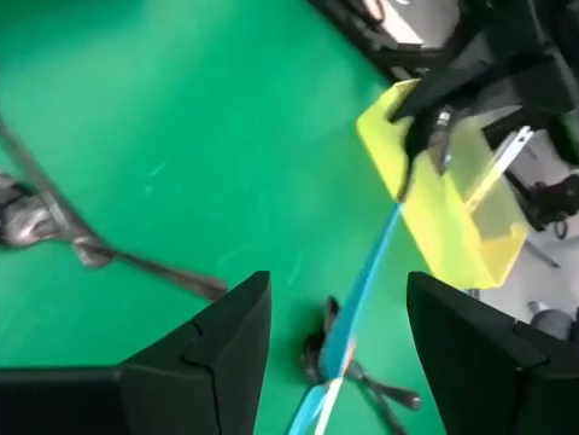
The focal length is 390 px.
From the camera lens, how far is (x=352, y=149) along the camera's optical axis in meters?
0.440

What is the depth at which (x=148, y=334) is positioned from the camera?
24.2cm

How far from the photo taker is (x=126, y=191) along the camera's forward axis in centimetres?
26.2

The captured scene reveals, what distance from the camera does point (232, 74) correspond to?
35.9cm

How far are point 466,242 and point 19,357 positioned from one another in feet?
1.287

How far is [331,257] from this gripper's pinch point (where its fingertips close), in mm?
255

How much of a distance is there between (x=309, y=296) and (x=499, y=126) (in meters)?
0.444

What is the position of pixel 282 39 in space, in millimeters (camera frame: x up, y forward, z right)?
(192, 424, -7)

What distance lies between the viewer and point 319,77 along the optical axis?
444mm

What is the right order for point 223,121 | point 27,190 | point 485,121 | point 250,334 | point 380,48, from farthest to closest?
1. point 485,121
2. point 380,48
3. point 223,121
4. point 27,190
5. point 250,334

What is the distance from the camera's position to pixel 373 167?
455mm

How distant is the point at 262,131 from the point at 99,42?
14.2cm

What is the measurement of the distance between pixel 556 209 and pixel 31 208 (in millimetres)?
803

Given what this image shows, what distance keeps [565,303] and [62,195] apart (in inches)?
146.93

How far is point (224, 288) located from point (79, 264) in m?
0.096

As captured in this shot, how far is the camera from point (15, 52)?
0.247 meters

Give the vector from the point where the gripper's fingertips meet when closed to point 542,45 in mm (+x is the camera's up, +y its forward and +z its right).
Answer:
(104, 77, 110)

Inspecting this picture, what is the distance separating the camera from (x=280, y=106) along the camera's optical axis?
386mm

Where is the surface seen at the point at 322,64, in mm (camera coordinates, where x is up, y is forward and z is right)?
(179, 457, 39)

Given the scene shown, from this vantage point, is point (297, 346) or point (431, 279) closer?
point (431, 279)

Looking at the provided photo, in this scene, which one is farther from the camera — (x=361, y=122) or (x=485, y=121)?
(x=485, y=121)

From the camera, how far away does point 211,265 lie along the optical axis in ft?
0.929

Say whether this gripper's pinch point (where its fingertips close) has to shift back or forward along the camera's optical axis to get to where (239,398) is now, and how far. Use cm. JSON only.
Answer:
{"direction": "back", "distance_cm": 3.5}

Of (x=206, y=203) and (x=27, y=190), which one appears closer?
(x=27, y=190)

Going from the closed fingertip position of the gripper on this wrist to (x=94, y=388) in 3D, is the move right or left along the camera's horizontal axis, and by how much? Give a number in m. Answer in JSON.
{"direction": "left", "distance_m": 0.032}

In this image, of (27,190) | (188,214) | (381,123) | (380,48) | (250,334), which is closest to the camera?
(250,334)

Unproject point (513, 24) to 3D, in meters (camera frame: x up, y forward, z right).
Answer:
(0.096, 0.189, 0.111)
